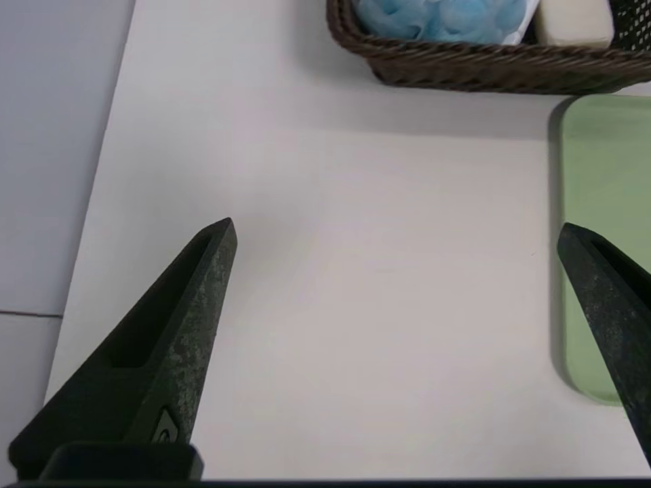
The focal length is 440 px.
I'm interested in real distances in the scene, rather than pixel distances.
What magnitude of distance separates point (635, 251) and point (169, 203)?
412 millimetres

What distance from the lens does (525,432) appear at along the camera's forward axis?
0.329 meters

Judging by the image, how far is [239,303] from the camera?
38.2 centimetres

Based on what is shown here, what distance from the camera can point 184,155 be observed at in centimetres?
42.3

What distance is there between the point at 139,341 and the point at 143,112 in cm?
41.0

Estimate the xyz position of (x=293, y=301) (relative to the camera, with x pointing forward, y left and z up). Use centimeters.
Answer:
(37.7, 2.6, -4.9)

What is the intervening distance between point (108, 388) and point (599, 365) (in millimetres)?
370

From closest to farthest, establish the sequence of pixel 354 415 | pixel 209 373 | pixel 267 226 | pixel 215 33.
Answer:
pixel 354 415 < pixel 209 373 < pixel 267 226 < pixel 215 33

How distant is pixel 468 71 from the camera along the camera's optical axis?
352 mm

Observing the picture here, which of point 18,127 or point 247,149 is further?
point 18,127

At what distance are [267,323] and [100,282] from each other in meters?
0.155

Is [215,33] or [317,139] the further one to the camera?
[215,33]

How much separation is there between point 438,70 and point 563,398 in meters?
0.288

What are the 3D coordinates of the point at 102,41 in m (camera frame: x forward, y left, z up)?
(0.463, 0.226, 0.207)

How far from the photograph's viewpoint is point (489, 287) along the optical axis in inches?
14.13

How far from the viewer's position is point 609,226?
35.6cm

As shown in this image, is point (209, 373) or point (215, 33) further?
point (215, 33)

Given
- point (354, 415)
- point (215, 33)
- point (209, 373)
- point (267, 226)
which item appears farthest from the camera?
point (215, 33)

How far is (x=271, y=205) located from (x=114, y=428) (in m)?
0.340

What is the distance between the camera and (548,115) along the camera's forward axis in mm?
389

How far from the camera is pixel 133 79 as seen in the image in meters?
0.450

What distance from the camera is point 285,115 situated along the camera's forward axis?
1.378 ft

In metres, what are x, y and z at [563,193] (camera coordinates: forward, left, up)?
(0.364, -0.208, 0.044)
